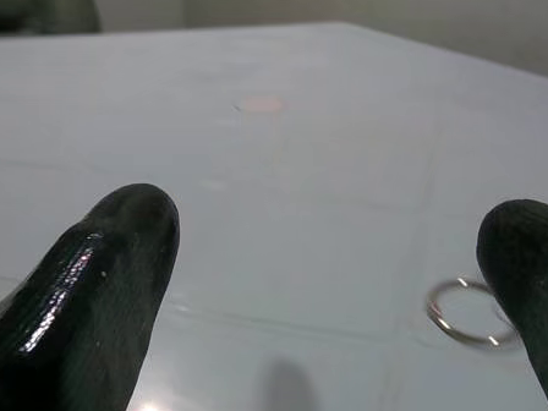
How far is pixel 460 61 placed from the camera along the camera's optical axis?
2.470 feet

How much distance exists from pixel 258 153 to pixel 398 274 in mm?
161

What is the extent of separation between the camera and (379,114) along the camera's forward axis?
0.452m

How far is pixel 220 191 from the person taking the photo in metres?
0.314

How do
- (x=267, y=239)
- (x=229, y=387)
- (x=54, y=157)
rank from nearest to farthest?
(x=229, y=387) → (x=267, y=239) → (x=54, y=157)

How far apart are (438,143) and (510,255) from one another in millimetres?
324

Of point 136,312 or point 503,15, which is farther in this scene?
point 503,15

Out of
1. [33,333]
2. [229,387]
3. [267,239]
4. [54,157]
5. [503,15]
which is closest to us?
[33,333]

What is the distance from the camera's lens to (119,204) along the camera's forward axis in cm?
8.7

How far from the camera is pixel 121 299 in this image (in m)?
0.075

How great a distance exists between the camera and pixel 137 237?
0.264ft

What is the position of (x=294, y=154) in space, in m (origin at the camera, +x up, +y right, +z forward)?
(0.038, 0.016, 0.368)

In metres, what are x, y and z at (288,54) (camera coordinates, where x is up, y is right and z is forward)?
(0.229, 0.022, 0.738)

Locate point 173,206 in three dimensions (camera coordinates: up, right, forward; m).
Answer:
(0.000, -0.020, 0.103)

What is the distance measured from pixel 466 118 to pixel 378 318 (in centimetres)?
30.2

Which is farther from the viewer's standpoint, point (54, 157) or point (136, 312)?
point (54, 157)

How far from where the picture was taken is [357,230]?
27.8cm

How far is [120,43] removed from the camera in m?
0.841

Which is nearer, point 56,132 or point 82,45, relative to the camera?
point 56,132

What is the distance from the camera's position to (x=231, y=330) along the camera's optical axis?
20.9 cm

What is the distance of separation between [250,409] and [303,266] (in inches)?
3.35

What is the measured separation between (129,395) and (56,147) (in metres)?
0.320

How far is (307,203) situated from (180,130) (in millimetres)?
151
